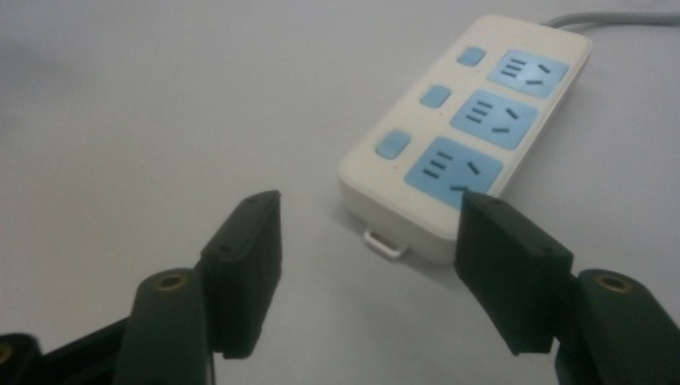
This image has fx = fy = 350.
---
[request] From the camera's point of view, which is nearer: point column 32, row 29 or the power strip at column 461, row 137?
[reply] The power strip at column 461, row 137.
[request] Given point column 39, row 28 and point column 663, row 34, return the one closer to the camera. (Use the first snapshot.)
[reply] Point column 663, row 34.
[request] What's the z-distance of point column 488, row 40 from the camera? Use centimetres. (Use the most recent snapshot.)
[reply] 21.1 cm.
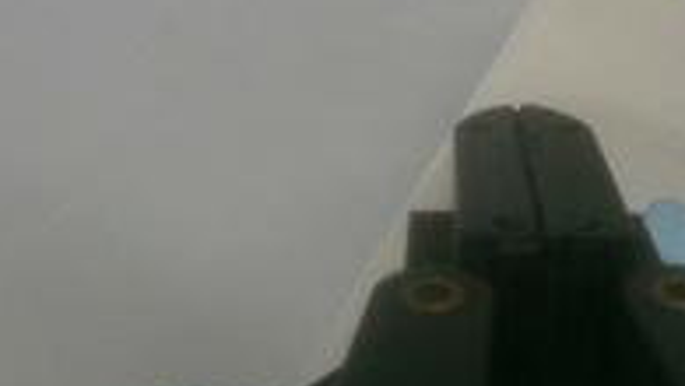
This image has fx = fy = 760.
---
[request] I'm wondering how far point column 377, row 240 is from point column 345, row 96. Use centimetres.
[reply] 2.9 cm.
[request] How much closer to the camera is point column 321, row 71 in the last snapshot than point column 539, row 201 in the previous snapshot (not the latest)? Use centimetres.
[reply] 2.9 cm.
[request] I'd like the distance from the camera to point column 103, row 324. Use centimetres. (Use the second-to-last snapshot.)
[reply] 16.7 cm.
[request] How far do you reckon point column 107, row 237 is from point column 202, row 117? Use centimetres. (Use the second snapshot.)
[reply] 2.8 cm.
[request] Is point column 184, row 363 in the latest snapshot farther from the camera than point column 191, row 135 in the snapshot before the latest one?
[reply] No.
